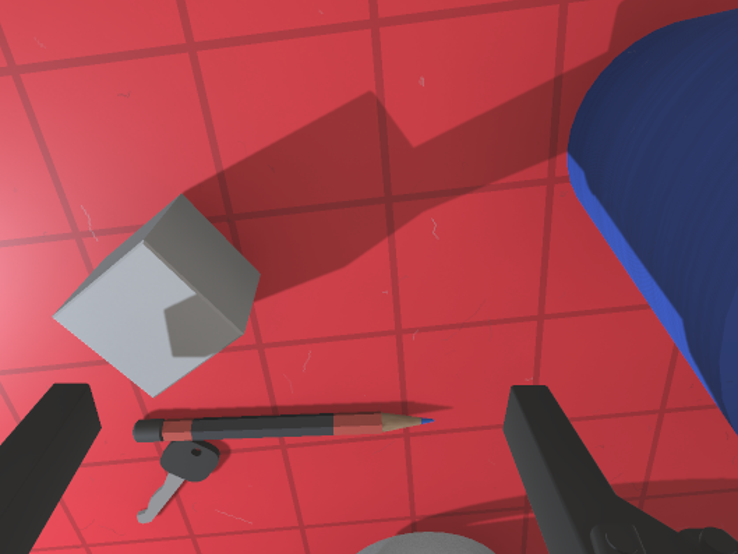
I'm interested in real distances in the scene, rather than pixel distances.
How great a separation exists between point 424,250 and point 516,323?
0.042 meters

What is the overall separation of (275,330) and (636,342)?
0.123 m

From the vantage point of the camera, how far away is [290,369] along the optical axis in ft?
0.578

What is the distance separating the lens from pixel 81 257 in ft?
0.496

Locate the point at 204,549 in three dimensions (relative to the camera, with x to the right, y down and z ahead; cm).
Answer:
(-7.2, 11.8, 22.0)

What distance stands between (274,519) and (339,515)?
0.090ft

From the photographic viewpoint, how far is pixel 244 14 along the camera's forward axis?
0.404 ft

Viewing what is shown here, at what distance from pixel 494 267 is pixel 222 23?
4.10 inches

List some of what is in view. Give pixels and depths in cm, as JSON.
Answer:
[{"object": "pencil", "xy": [271, 426], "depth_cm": 17.9}, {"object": "key", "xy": [180, 470], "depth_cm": 19.2}, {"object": "block", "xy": [163, 299], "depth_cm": 12.2}]

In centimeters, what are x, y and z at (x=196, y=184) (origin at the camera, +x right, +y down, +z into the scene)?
(-5.0, -2.7, 14.3)

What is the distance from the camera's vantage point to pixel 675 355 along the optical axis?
18.3 cm

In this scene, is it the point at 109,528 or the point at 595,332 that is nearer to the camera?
the point at 595,332

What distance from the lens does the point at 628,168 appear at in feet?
0.343

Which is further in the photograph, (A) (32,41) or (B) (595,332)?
(B) (595,332)

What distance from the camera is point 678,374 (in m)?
0.187

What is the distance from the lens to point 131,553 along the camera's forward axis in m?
0.219

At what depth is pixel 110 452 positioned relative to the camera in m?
0.190

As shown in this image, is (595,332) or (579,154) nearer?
(579,154)
